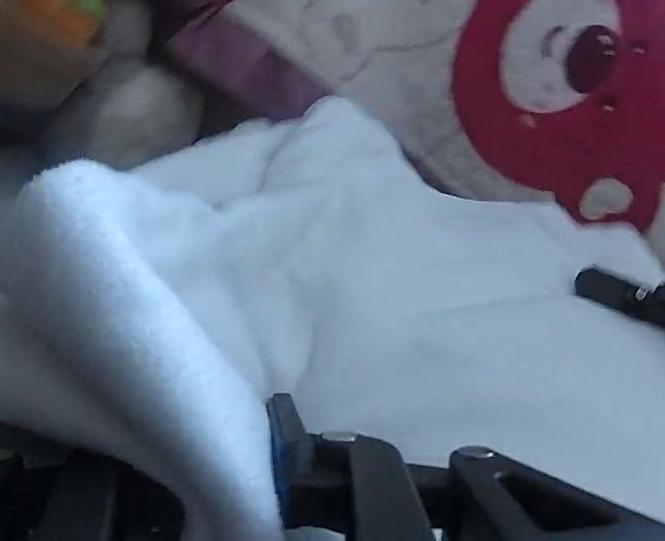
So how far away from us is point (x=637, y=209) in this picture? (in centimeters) Point (x=637, y=209) sits about 41.6 centimeters away.
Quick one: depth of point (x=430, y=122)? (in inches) Roughly 18.0 inches from the viewpoint.
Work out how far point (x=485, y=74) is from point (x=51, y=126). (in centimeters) ~31.4 centimeters
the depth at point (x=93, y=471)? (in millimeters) About 83 millimeters from the camera.
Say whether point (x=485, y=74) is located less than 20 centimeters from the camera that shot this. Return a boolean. False
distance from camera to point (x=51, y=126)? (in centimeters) Point (x=51, y=126) sits about 40.5 centimeters away.
